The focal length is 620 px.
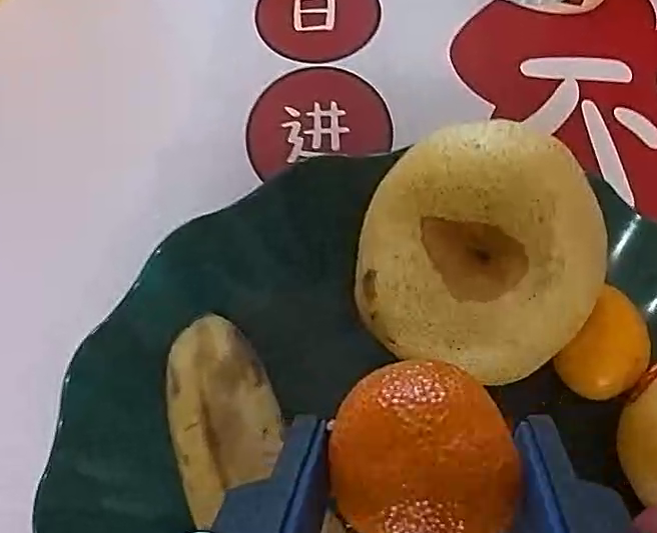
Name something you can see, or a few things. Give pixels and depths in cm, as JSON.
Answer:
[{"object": "small orange kumquat", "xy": [606, 342], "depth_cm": 16.6}, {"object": "large yellow pear", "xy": [482, 252], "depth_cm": 14.7}, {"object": "banana", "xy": [216, 402], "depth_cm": 15.7}, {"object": "orange mandarin", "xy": [422, 462], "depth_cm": 10.0}, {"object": "dark green leaf-shaped plate", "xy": [96, 402], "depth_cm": 16.4}]

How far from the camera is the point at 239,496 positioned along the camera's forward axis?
0.094 metres

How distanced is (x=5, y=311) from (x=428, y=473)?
0.567 ft

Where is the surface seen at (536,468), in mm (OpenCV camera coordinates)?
(34, 34, 95)

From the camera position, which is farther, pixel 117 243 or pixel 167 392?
pixel 117 243

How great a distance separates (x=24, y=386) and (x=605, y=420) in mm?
195

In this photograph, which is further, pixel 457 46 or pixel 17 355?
pixel 457 46

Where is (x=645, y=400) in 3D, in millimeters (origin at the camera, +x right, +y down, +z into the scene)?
(87, 37, 152)

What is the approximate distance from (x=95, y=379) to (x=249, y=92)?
0.131 metres

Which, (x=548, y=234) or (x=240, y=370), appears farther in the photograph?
(x=240, y=370)

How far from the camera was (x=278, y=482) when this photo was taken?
9.7 centimetres

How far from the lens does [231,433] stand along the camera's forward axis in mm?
152

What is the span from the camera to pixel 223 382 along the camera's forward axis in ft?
0.525

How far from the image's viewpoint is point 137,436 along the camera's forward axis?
163 mm

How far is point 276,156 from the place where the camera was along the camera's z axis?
0.228 m

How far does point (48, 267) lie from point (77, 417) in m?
0.072

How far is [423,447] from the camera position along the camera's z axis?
0.100 meters

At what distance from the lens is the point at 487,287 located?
146mm
